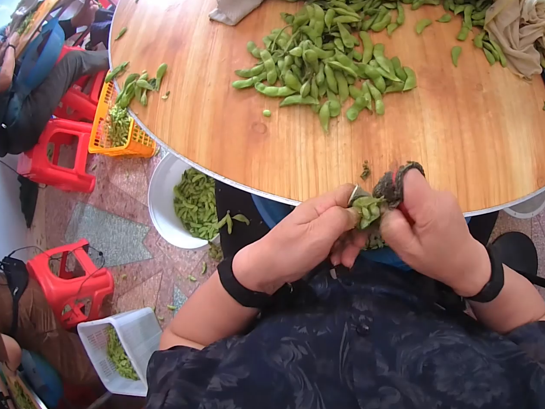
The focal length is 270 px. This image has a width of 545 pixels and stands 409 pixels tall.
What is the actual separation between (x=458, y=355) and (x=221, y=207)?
0.454 meters

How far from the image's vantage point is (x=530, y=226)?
2.641ft

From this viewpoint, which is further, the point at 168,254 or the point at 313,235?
the point at 168,254

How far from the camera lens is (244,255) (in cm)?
24.7

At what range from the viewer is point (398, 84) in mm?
264

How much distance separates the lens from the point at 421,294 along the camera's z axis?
279 mm

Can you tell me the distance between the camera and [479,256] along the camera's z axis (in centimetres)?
18.7

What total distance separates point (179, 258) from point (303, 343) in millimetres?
1071

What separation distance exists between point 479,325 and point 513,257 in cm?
102.1

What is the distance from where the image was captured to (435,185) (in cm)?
25.9

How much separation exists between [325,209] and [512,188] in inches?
10.26

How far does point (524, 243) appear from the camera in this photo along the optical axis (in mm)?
797

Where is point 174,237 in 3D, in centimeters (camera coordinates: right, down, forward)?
(-30.3, 9.6, 76.5)

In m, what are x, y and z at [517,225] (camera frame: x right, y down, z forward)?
(1.106, 0.092, 0.822)

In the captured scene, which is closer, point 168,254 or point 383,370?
point 383,370

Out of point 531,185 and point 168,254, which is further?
point 168,254

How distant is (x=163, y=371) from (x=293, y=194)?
23.4 centimetres

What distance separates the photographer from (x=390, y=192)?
0.671 ft

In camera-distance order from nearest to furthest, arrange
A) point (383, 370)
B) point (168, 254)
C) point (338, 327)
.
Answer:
point (383, 370) → point (338, 327) → point (168, 254)

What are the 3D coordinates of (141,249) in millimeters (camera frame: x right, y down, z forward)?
(-676, 214, 1213)

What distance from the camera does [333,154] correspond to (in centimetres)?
28.6

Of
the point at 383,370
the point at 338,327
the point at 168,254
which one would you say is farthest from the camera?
the point at 168,254

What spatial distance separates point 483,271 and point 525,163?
0.634 ft
